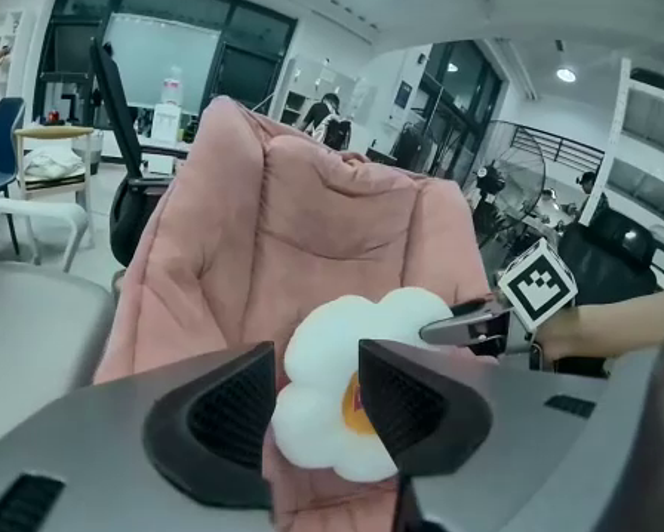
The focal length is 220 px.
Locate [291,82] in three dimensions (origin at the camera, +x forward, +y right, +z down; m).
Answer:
(2.102, -0.463, -2.188)

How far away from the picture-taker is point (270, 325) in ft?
1.274

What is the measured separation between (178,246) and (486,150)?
23.850ft

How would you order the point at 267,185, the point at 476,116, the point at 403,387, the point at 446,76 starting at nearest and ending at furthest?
the point at 403,387 < the point at 267,185 < the point at 446,76 < the point at 476,116

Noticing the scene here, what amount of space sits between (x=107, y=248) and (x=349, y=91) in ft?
10.399

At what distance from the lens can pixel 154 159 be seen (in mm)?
1997

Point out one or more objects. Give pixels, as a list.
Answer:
- pillow [313,402]

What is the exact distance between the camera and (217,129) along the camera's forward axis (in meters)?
0.280

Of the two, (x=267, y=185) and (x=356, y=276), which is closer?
(x=267, y=185)

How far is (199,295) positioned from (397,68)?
4.450 m

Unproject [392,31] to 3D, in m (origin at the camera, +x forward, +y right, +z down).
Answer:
(2.130, 0.948, -3.288)

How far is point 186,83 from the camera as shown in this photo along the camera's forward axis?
78.90 inches

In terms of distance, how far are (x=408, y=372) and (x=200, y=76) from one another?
144.10 inches

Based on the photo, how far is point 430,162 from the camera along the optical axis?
4062mm

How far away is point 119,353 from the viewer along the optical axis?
15.4 centimetres

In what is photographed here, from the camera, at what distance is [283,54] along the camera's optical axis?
231.9 centimetres

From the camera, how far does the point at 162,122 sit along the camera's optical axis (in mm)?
1797

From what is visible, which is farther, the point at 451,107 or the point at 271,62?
the point at 451,107
